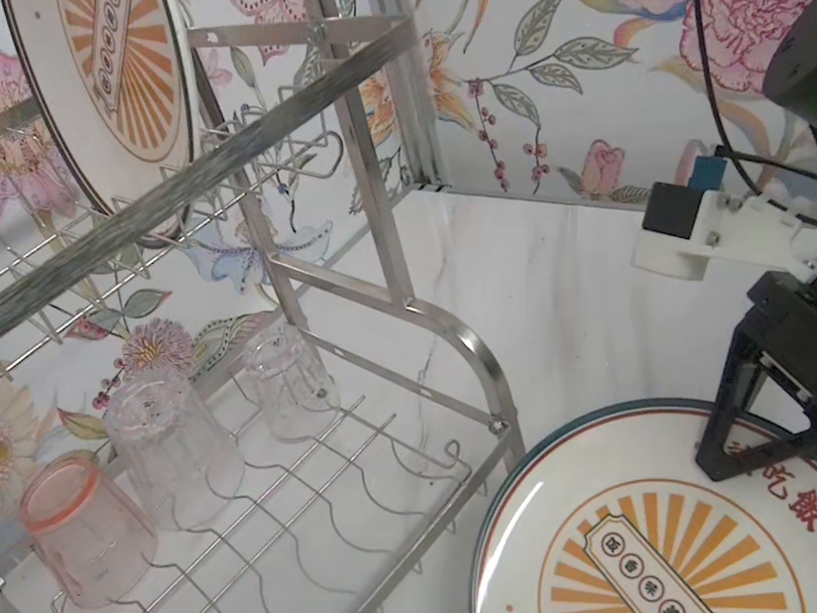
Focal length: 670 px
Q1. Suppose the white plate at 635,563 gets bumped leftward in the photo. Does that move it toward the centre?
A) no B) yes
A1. B)

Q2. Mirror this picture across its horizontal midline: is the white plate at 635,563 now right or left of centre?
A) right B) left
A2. A)

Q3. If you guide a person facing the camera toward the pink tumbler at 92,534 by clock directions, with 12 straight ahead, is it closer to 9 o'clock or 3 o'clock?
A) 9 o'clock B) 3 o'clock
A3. B)

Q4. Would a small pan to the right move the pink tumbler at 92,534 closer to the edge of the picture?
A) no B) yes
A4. B)

